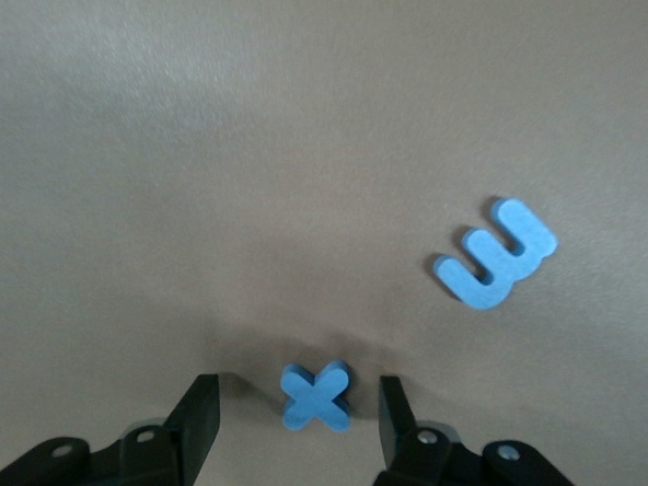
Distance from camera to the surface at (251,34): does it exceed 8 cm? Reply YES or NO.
YES.
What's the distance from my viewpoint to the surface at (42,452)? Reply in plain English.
It's roughly 10.3 cm from the lens.
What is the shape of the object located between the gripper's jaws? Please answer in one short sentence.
It is shaped like the letter X, with rounded ends.
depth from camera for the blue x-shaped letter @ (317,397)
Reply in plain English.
Its depth is about 14.9 cm.
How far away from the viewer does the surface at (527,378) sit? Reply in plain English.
Close to 15.1 cm.
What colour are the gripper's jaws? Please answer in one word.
Black
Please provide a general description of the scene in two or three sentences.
Two blue letter-shaped pieces rest on a plain, greyish-beige surface. One lies between the two black jaws of a gripper at the bottom of the view, while the other lies farther away on the right. The rest of the surface is empty.
